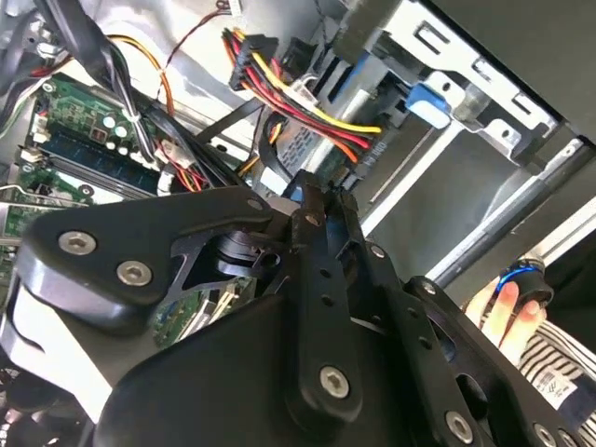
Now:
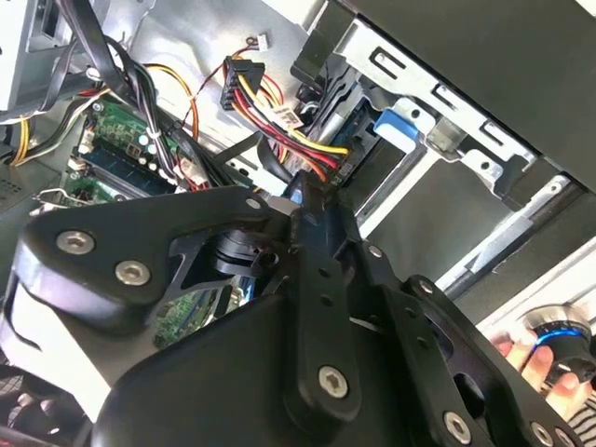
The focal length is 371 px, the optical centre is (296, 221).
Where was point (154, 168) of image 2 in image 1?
[124, 152]
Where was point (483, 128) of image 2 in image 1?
[515, 98]
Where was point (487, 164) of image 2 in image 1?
[507, 132]
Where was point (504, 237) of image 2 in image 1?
[520, 200]
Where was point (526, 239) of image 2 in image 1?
[544, 200]
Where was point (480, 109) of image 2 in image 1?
[515, 81]
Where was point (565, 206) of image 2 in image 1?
[579, 167]
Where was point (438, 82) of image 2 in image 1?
[478, 56]
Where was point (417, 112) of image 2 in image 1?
[448, 85]
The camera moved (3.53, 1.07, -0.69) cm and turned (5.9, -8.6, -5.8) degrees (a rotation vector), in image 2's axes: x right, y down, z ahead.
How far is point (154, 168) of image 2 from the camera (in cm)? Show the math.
Same point in image 1: (124, 152)
Lens distortion: small
Without the rotation = (124, 152) rotated by (-5.9, 8.6, 5.8) degrees = (195, 180)
Disparity in x = 195 - 154 = 41 px
Pixels from centre = 195 - 296 = -101 px
Depth = (focal length * move right - pixels from centre * move ahead) / disparity = (371 * 3.53 - (-101) * (-0.69)) / 41 = (1309.63 - 69.69) / 41 = 1239.94 / 41 = 30.2 cm
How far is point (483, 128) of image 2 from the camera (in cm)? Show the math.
Same point in image 1: (515, 98)
Lens distortion: small
Without the rotation = (515, 98) rotated by (-5.9, 8.6, 5.8) degrees = (601, 155)
Disparity in x = 601 - 483 = 118 px
Pixels from centre = 601 - 296 = 305 px
Depth = (focal length * move right - pixels from centre * move ahead) / disparity = (371 * 3.53 - 305 * (-0.69)) / 118 = (1309.63 - (-210.45)) / 118 = 1520.08 / 118 = 12.9 cm
